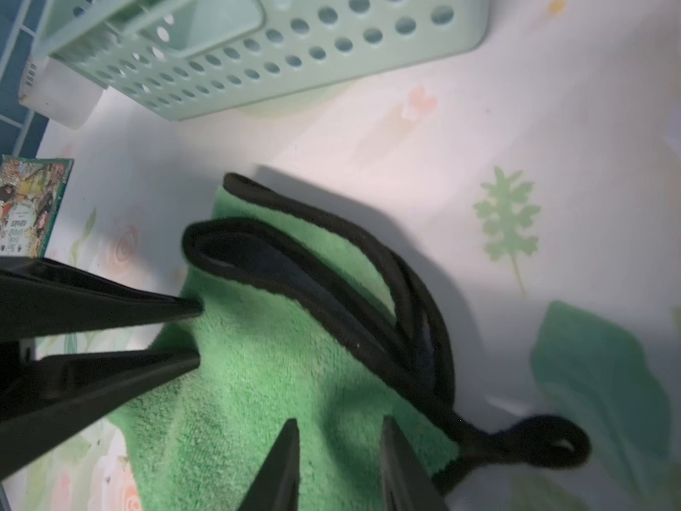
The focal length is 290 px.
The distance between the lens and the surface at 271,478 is 3 inches.
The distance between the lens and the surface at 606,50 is 4 inches.
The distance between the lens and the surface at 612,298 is 4 inches.
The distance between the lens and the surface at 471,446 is 4 inches.
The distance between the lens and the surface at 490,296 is 4 inches.
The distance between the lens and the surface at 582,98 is 4 inches.
